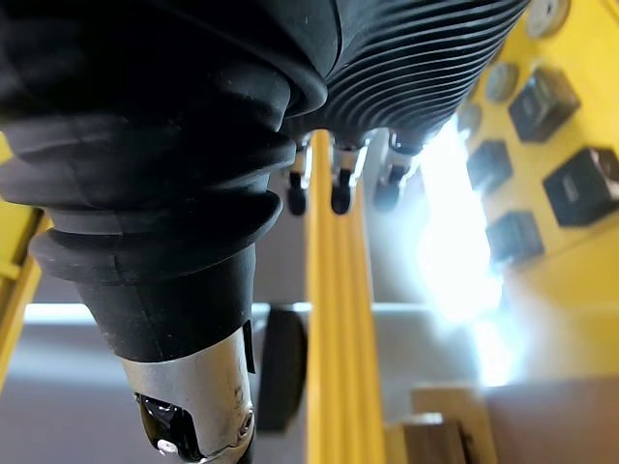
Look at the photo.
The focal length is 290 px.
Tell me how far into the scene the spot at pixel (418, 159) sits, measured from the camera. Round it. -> 0.14 m
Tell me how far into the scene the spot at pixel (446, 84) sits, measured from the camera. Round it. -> 0.08 m
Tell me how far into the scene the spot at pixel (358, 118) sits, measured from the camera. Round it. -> 0.09 m
